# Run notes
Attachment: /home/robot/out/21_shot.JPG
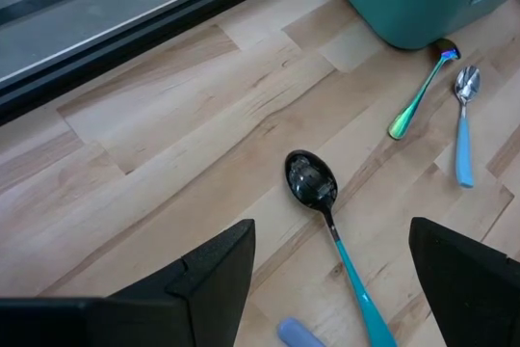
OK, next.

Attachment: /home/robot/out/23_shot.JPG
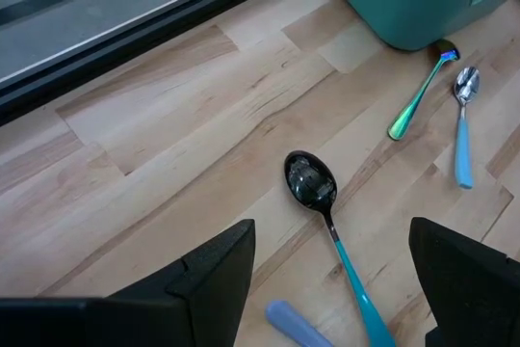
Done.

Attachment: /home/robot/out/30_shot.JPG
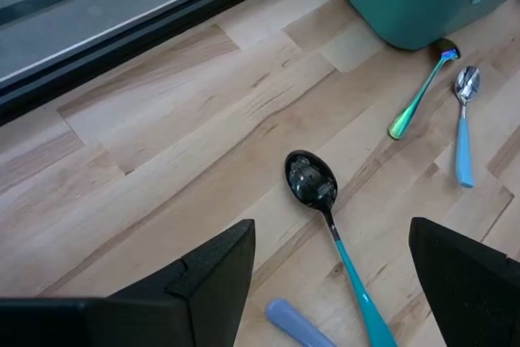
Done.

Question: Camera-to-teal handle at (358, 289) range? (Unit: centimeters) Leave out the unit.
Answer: 25.8

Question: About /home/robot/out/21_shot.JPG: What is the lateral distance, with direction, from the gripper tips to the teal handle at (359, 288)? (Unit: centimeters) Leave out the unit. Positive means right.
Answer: +3.5

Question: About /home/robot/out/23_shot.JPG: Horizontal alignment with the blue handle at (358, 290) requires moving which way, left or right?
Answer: right

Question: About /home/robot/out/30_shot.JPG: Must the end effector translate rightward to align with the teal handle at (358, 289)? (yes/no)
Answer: Yes

